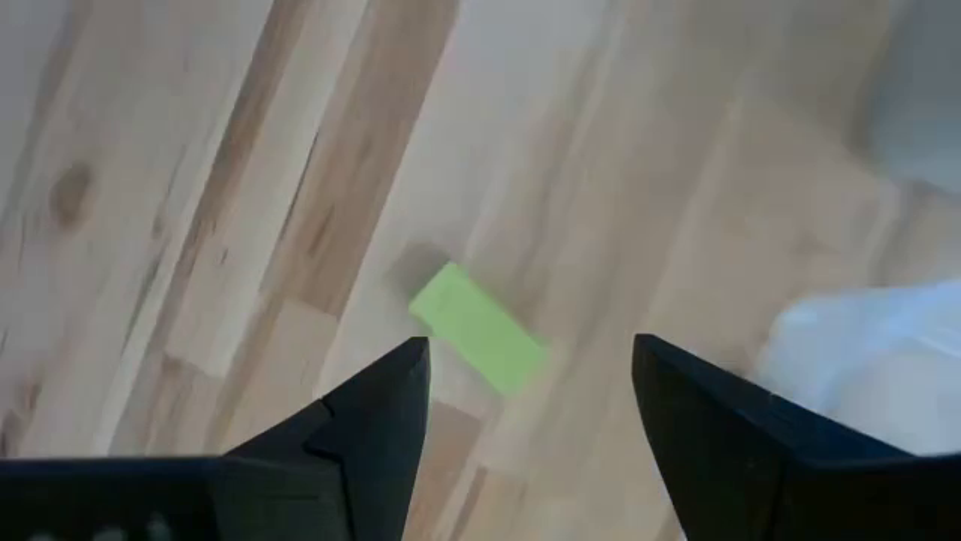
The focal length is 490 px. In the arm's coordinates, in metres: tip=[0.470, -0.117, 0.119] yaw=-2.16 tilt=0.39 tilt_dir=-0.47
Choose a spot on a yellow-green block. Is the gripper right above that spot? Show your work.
Yellow-green block: at (479, 349)
Going straight down, the gripper lands at: (525, 318)
Gap right in the picture: about -0.021 m
Gap up in the picture: about -0.014 m
Picture right, in the arm's axes = (cos(yaw), sin(yaw)) = (cos(-2.16), sin(-2.16)) = (-0.556, -0.831)
Picture up, in the arm's axes = (-sin(yaw), cos(yaw)) = (0.831, -0.556)
Move = gap right * picture right + gap up * picture up = -0.021 * (-0.556, -0.831) + (-0.014) * (0.831, -0.556) = (0.000, 0.025) m
New position = tip + move = (0.470, -0.117) + (0.000, 0.025) = (0.470, -0.092) m
Distance to move = sqrt(0.000^2 + 0.025^2) = 0.025 m
Lined up (within 0.02 m)? 0.025 >= 0.02, so no
